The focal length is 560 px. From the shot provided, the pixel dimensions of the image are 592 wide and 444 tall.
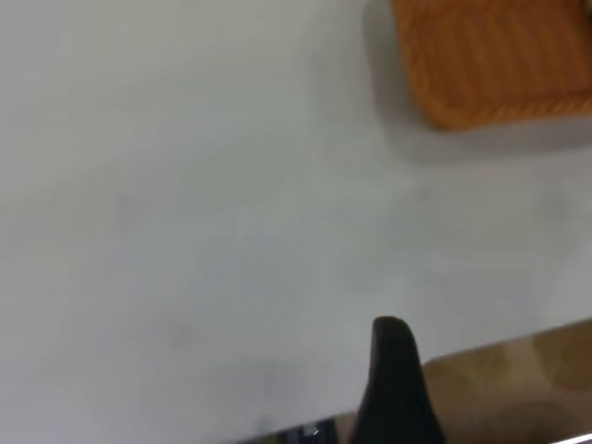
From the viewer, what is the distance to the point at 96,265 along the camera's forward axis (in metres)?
0.511

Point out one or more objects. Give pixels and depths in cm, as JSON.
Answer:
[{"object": "brown floor", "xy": [518, 379], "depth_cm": 49.1}, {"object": "basket", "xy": [489, 65], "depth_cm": 55.8}]

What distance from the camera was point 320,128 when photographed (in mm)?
556

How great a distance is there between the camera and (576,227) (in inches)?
20.96

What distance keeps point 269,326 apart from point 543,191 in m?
0.288

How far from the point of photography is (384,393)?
3.76 inches

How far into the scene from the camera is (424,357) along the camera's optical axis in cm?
49.4

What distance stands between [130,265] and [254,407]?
16.8 cm

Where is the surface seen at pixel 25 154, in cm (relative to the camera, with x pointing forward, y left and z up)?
(54.1, 26.1, 7.1)

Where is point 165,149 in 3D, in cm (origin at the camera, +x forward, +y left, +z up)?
(54.6, 13.2, 7.6)

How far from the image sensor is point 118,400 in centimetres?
47.8

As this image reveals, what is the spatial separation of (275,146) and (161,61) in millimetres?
147

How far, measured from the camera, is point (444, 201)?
537mm

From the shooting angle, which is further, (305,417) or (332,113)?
(332,113)

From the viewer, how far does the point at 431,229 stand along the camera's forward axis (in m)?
0.529

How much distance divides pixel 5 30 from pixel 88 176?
0.187m

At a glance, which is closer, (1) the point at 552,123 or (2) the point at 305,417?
(2) the point at 305,417
